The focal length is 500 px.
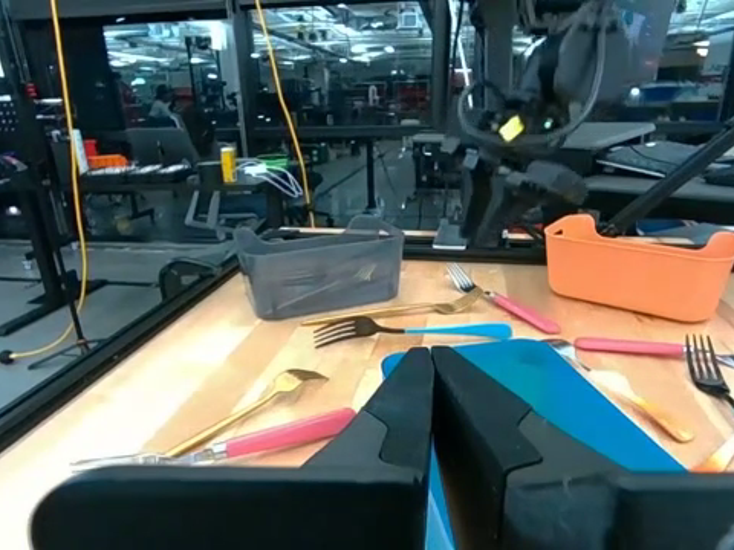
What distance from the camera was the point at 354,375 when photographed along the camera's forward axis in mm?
457

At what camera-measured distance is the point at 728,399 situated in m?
0.394

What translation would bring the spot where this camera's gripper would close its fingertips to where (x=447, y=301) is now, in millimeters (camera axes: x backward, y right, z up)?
(-503, 87, -13)

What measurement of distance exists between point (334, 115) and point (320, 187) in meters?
0.536

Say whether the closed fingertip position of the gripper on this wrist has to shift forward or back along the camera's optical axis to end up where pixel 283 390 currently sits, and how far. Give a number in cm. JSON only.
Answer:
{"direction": "forward", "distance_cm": 30.6}

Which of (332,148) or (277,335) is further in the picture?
(332,148)

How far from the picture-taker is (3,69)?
3.251 metres

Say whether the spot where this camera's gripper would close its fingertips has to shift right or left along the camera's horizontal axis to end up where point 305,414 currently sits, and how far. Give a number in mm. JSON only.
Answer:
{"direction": "left", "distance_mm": 63}

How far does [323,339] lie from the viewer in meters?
0.519

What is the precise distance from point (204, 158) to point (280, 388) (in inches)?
90.70

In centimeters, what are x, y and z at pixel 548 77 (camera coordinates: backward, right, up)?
(-44.0, 16.3, 17.8)

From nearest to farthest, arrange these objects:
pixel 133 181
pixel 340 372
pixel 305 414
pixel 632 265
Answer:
1. pixel 305 414
2. pixel 340 372
3. pixel 632 265
4. pixel 133 181

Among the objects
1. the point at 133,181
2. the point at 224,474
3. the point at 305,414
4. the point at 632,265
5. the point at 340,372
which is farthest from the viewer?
the point at 133,181

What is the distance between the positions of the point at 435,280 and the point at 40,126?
2000 mm

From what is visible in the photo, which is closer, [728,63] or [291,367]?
[291,367]

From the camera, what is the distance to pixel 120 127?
3648 mm

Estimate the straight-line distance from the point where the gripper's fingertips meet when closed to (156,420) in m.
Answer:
0.356

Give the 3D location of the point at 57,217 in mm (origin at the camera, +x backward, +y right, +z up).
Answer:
(-2693, -1663, 307)

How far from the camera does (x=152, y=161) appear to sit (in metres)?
2.303

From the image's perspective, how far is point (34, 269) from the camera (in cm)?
346.3

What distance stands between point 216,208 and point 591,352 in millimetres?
2945

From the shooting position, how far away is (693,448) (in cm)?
34.4

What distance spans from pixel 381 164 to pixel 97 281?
2.024 meters

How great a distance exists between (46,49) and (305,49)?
1.763 m

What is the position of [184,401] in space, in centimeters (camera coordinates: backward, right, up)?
(-42.7, -15.7, -10.8)

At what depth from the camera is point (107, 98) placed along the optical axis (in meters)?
3.601

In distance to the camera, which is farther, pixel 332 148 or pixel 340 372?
pixel 332 148
